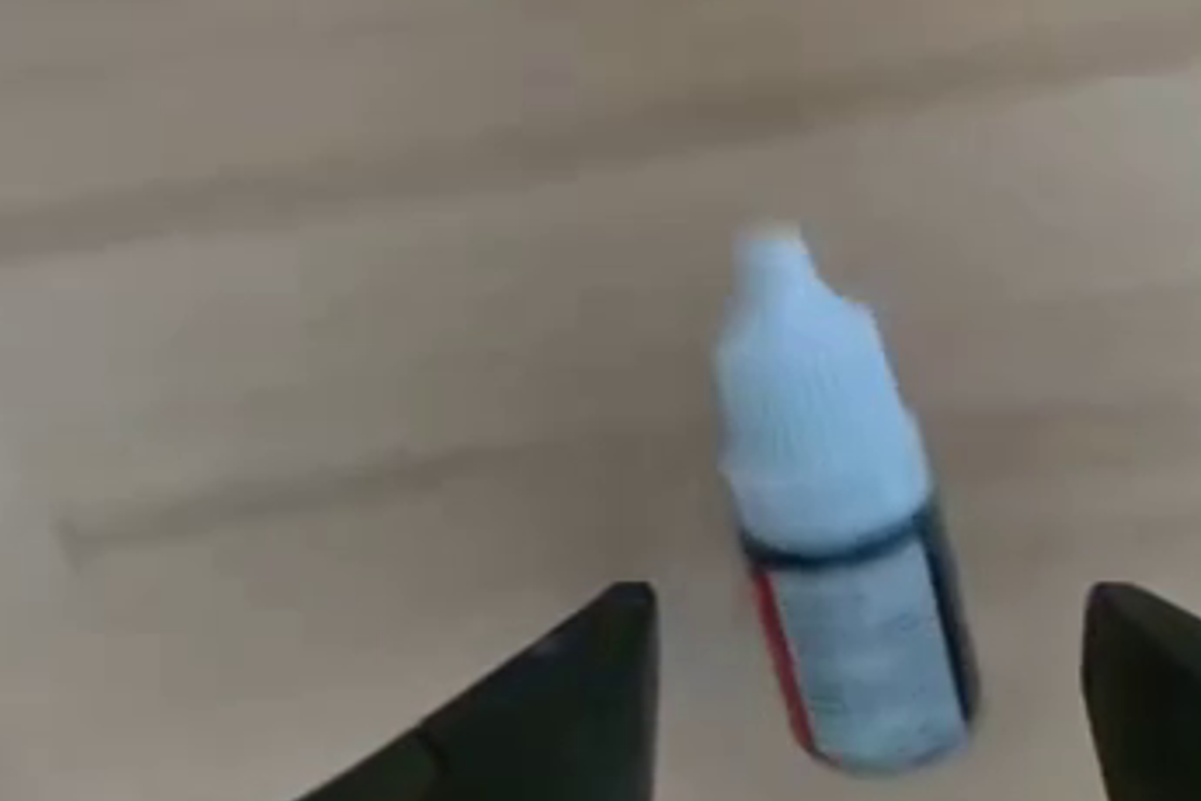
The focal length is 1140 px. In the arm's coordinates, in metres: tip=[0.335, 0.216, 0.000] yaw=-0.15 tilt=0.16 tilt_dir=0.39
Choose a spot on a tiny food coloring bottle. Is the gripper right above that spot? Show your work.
Tiny food coloring bottle: at (840, 531)
Going straight down, the gripper lands at: (845, 647)
Error right in the image ≈ -0.002 m
Error up in the image ≈ 0.015 m
Image right, in the arm's axes = (cos(yaw), sin(yaw)) = (cos(-0.15), sin(-0.15)) = (0.989, -0.149)
Image up, in the arm's axes = (-sin(yaw), cos(yaw)) = (0.149, 0.989)
Move = error right × image right + error up × image up = -0.002 × (0.989, -0.149) + 0.015 × (0.149, 0.989) = (0.000, 0.015) m
Goal = tip + move = (0.335, 0.216) + (0.000, 0.015) = (0.335, 0.231) m
Length of the move = √(0.000² + 0.015²) = 0.015 m
Lined up (within 0.02 m)? 0.015 < 0.02, so yes
